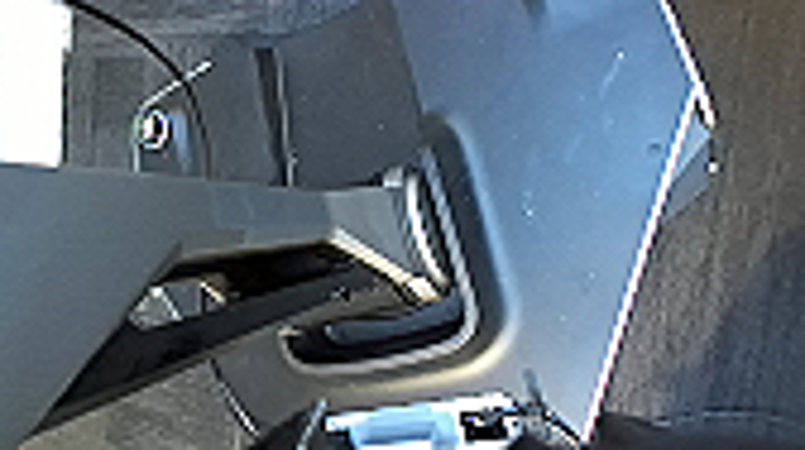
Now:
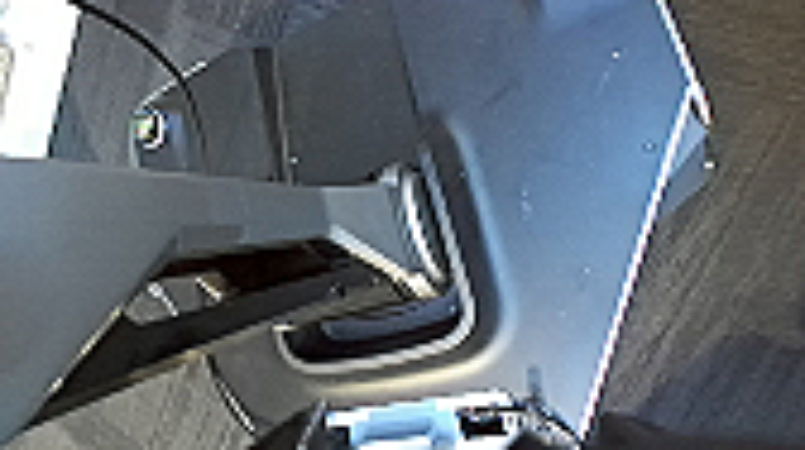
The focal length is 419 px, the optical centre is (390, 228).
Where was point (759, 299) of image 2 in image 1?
[792, 189]
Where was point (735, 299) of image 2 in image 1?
[767, 197]
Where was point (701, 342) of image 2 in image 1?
[751, 252]
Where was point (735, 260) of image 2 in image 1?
[751, 160]
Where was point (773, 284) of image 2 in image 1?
[801, 170]
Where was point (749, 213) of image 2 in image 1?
[746, 109]
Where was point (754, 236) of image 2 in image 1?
[761, 130]
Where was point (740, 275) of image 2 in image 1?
[762, 172]
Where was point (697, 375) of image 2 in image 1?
[760, 287]
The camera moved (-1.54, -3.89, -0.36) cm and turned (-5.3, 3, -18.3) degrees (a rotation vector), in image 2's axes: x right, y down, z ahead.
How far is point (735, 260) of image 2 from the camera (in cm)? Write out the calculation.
Match in image 1: (751, 160)
Lens distortion: small
Corrected for the turn = (751, 160) rotated by (5.3, -3, 18.3) degrees = (726, 234)
Parallax in y = 234 - 260 = -26 px
Pixels from centre = 234 - 228 = 6 px
Depth = (focal length · move down - pixels from centre · move ahead) / parallax = (419 · (-3.89) - 6 · (-0.36)) / (-26) = (-1629.91 - (-2.16)) / (-26) = -1627.75 / (-26) = 62.6 cm
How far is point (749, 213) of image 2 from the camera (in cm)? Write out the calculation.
Match in image 1: (746, 109)
Lens distortion: small
Corrected for the turn = (746, 109) rotated by (5.3, -3, 18.3) degrees = (740, 186)
Parallax in y = 186 - 213 = -27 px
Pixels from centre = 186 - 228 = -42 px
Depth = (focal length · move down - pixels from centre · move ahead) / parallax = (419 · (-3.89) - (-42) · (-0.36)) / (-27) = (-1629.91 - 15.12) / (-27) = -1645.03 / (-27) = 60.9 cm
